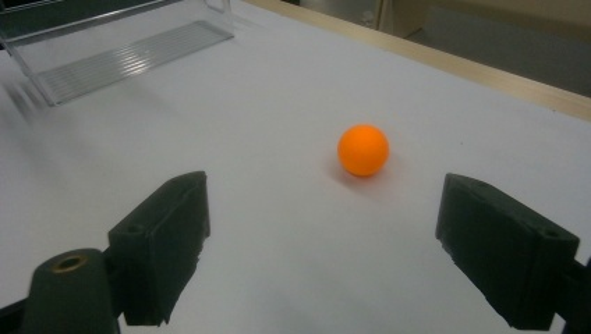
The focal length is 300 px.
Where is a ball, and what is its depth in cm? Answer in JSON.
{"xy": [363, 150], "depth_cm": 22.9}
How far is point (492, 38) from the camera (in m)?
1.967
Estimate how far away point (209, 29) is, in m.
0.417
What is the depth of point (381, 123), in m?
0.304
